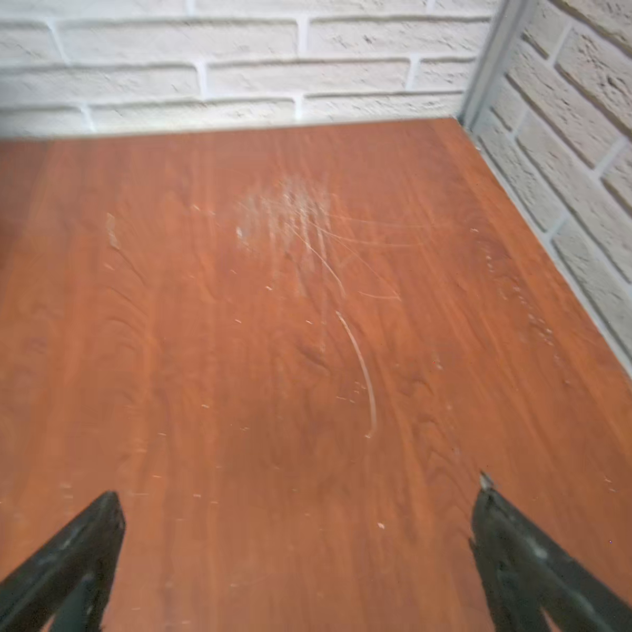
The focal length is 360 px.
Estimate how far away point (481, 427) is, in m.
0.300
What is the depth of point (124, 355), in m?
0.324
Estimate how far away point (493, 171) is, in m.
0.541
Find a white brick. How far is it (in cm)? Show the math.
Position in the image: (101, 42)
Edge pixels: (62, 44), (296, 37)
Span in the image = sqrt((296 - 62)**2 + (44 - 37)**2) = 234 px
Physical span ~ 28.9 cm
Depth = focal length * physical span / span in the image = 360 * 28.9 / 234 = 44.5 cm
